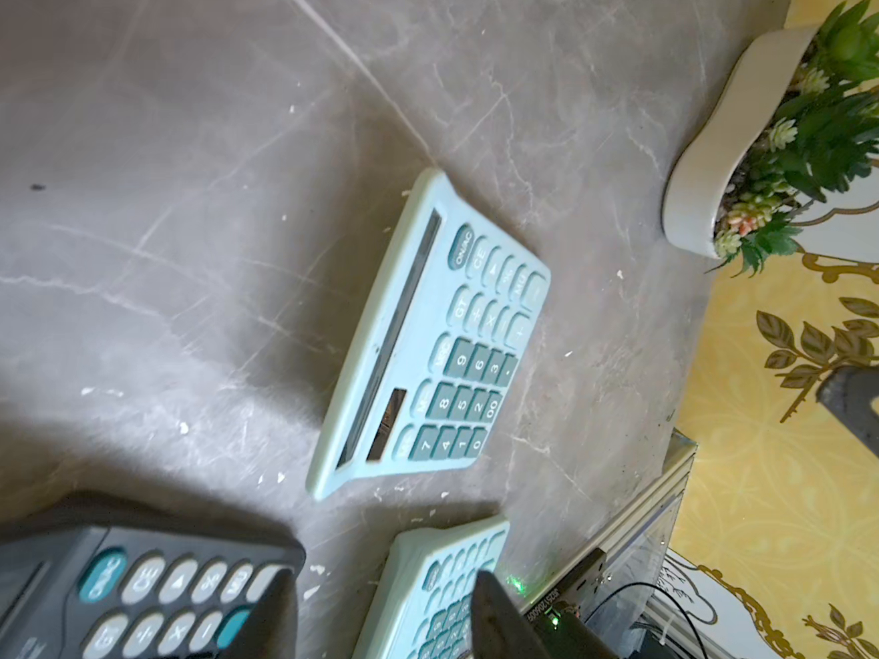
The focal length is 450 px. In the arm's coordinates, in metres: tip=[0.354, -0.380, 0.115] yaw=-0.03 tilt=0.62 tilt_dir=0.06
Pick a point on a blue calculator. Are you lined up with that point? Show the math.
Blue calculator: pixel (461, 285)
Where the gripper would land if lowered vertically: (217, 386)
Gap right in the image: about 0.104 m
Gap up in the image: about 0.026 m
Image right, in the arm's axes = (cos(yaw), sin(yaw)) = (cos(-0.03), sin(-0.03)) = (1.000, -0.030)
Image up, in the arm's axes = (-sin(yaw), cos(yaw)) = (0.030, 1.000)
Move = gap right * image right + gap up * image up = 0.104 * (1.000, -0.030) + 0.026 * (0.030, 1.000) = (0.105, 0.023) m
Goal = tip + move = (0.354, -0.380) + (0.105, 0.023) = (0.459, -0.357) m
Length of the move = sqrt(0.105^2 + 0.023^2) = 0.107 m
Lined up (within 0.02 m)? 0.107 >= 0.02, so no
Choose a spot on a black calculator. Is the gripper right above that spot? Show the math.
Black calculator: pixel (51, 647)
Where the gripper would land if lowered vertically: (217, 386)
Gap right in the image: about -0.068 m
Gap up in the image: about -0.054 m
Image right, in the arm's axes = (cos(yaw), sin(yaw)) = (cos(-0.03), sin(-0.03)) = (1.000, -0.030)
Image up, in the arm's axes = (-sin(yaw), cos(yaw)) = (0.030, 1.000)
Move = gap right * image right + gap up * image up = -0.068 * (1.000, -0.030) + (-0.054) * (0.030, 1.000) = (-0.070, -0.052) m
Goal = tip + move = (0.354, -0.380) + (-0.070, -0.052) = (0.284, -0.432) m
Length of the move = sqrt((-0.070)^2 + (-0.052)^2) = 0.087 m
Lined up (within 0.02 m)? 0.087 >= 0.02, so no
